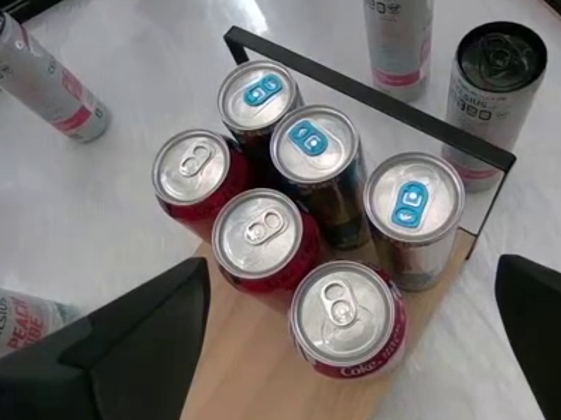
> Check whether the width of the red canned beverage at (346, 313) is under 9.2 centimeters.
yes
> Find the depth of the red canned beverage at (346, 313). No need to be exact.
The depth is 0.24 meters.
